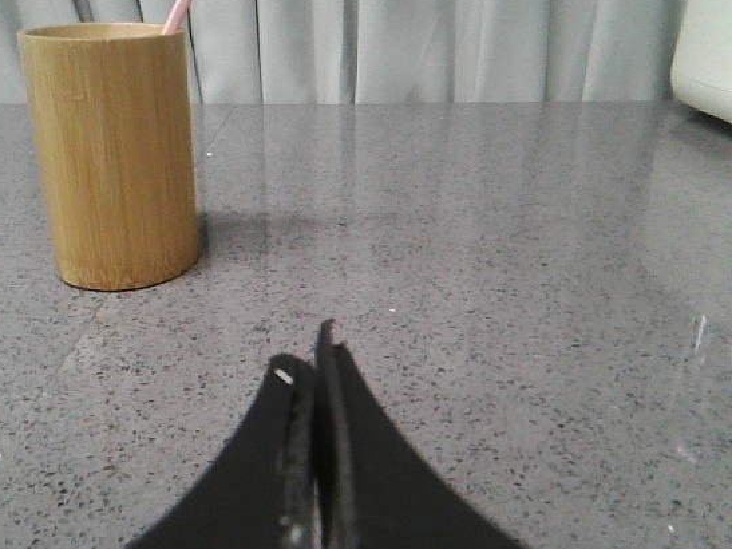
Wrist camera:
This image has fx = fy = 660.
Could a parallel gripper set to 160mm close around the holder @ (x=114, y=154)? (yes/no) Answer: yes
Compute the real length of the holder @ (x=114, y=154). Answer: ~149mm
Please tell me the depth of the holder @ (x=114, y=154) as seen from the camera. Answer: ~322mm
